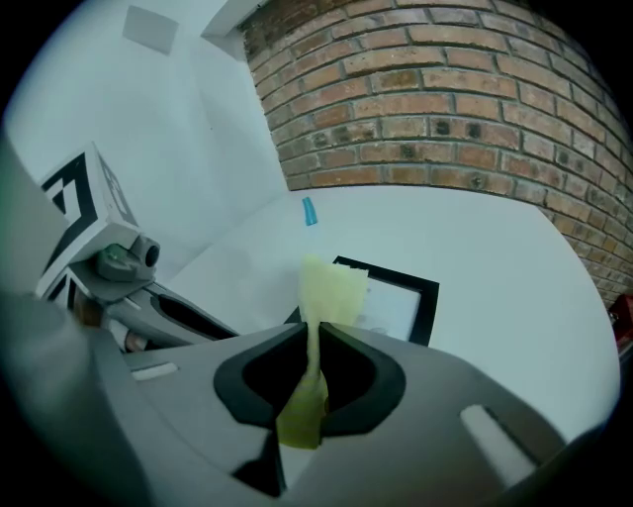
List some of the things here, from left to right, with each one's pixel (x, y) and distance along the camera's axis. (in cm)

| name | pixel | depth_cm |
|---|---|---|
| blue plastic object | [311, 216] | 30.1 |
| black picture frame | [428, 290] | 11.1 |

